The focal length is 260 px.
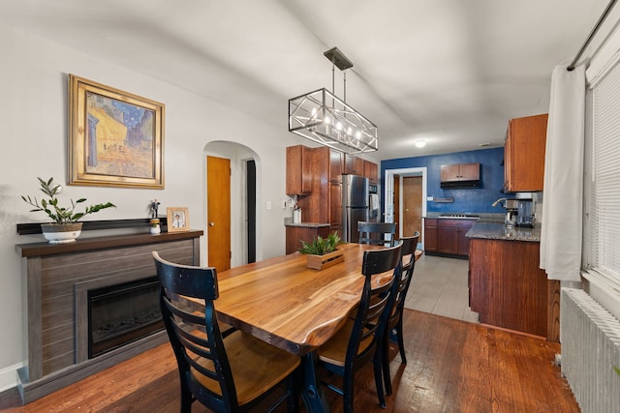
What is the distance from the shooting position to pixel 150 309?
2.30m

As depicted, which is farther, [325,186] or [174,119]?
[325,186]

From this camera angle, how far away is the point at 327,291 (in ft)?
4.52

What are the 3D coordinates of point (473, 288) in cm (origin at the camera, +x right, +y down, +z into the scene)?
(168, 85, 264)

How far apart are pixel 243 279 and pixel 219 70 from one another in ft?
6.25

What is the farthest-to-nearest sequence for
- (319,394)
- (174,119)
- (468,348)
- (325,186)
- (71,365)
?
(325,186) → (174,119) → (468,348) → (71,365) → (319,394)

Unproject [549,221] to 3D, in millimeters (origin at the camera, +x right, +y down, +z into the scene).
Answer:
(1862, 120, 1990)

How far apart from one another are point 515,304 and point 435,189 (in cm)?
438

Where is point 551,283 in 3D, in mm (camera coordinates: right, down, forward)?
(2080, 667, 2205)

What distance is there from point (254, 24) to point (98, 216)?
196 centimetres

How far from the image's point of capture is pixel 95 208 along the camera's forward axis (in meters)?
1.89

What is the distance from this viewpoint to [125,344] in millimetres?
2074

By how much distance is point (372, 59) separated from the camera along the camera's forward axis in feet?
7.09

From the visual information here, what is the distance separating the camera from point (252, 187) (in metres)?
4.50

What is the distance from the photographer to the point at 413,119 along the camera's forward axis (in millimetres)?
3730

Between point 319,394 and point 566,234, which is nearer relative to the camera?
point 319,394

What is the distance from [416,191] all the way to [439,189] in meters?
1.13

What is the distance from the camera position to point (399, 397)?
1.61 metres

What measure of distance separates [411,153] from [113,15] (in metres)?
5.90

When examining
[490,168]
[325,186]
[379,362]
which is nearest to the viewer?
[379,362]

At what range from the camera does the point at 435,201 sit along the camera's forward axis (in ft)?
21.1

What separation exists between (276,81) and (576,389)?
125 inches
